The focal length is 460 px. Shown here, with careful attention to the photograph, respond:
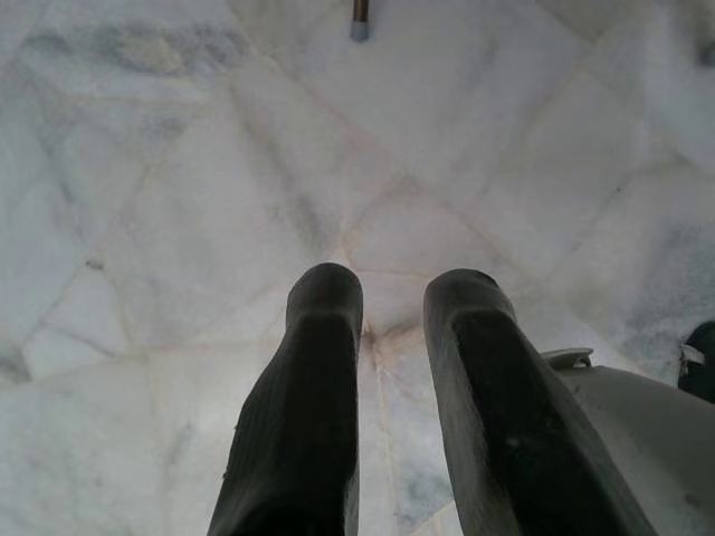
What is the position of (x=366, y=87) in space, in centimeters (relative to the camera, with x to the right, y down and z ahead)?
(0.9, -24.8, 62.8)

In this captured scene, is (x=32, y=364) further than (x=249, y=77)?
Yes

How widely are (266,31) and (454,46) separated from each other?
0.27 meters

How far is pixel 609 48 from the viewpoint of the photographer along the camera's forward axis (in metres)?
0.59

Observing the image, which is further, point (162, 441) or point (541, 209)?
point (162, 441)

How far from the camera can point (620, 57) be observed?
58.4 centimetres

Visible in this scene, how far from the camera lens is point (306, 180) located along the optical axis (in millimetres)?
644

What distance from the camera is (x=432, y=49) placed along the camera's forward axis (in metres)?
0.61

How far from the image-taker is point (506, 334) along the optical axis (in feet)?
0.23

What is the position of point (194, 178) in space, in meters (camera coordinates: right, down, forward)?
(-0.245, -0.131, 0.672)

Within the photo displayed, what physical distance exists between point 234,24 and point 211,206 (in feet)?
0.88

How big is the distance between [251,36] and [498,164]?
0.40 metres

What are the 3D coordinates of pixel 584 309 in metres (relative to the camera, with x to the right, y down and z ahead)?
(0.295, 0.057, 0.594)

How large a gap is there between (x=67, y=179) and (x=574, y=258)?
2.499 feet

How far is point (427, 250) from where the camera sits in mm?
621

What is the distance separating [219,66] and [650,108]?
0.59m

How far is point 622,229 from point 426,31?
371 mm

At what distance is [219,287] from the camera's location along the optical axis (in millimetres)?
669

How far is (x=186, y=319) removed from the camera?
2.227 ft

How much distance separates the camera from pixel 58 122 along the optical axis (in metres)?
0.71

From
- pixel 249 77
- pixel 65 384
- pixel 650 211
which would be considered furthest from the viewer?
pixel 65 384

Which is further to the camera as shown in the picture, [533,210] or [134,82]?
[134,82]

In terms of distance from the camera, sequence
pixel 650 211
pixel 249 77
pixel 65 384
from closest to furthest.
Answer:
pixel 650 211, pixel 249 77, pixel 65 384
